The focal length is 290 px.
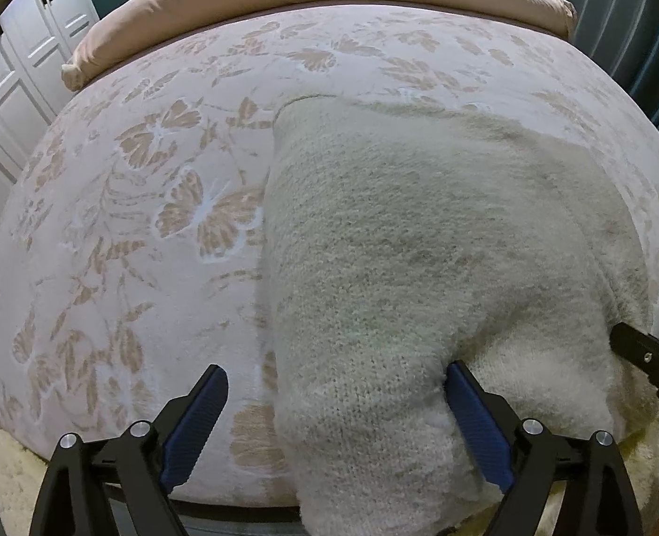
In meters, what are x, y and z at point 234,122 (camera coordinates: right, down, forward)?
(-0.105, -0.162, 0.280)

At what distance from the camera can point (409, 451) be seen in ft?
0.28

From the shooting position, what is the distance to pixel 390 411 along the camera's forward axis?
0.09 meters

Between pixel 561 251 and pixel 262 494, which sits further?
pixel 262 494

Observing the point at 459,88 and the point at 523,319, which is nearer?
the point at 523,319

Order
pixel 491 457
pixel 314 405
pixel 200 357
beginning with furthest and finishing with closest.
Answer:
1. pixel 200 357
2. pixel 314 405
3. pixel 491 457

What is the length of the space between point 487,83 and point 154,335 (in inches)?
18.71

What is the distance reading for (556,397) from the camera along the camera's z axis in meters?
0.09

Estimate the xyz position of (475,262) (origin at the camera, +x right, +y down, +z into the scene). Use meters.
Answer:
(0.062, -0.003, 0.112)

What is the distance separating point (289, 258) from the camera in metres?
0.12

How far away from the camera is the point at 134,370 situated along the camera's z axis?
17.2cm

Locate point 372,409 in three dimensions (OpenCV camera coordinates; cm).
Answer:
(1.4, 4.8, 9.0)

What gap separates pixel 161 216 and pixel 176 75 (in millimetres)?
346

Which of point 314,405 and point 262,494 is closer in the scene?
point 314,405

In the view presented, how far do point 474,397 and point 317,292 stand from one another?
70 millimetres

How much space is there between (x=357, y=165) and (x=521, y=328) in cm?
10.6

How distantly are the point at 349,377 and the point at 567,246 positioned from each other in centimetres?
13.1

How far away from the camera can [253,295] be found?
0.19 meters

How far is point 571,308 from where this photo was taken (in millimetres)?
103

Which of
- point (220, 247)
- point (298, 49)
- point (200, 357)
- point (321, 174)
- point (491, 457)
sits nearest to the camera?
point (491, 457)

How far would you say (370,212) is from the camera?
11.9 centimetres

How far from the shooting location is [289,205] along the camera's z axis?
0.437ft

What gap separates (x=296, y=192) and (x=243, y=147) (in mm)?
163
